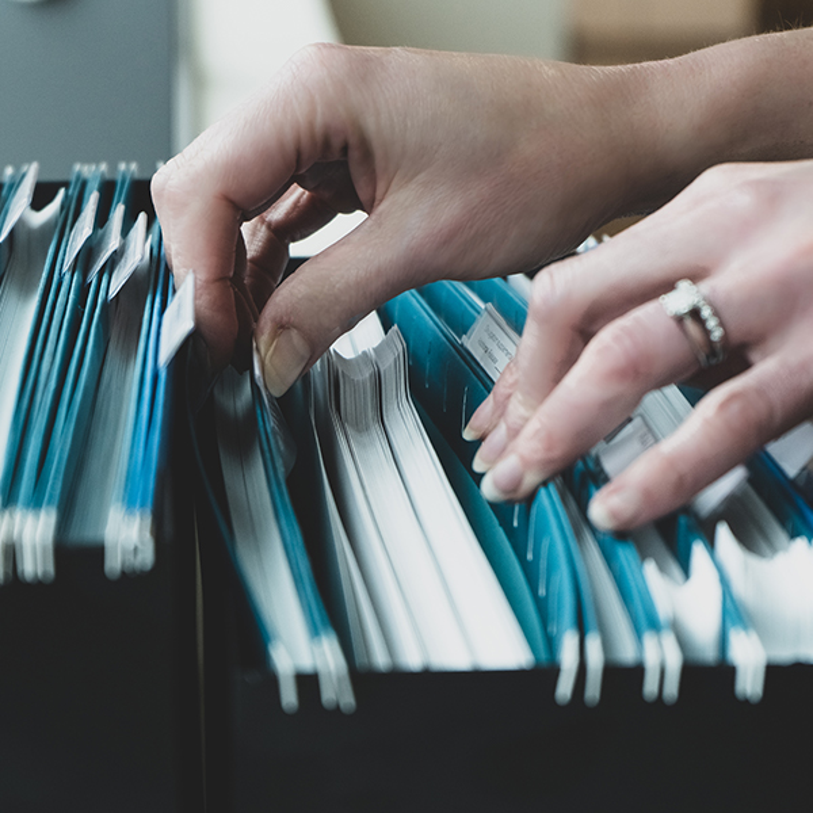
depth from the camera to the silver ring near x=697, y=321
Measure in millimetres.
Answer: 288
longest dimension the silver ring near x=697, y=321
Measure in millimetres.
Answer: 20
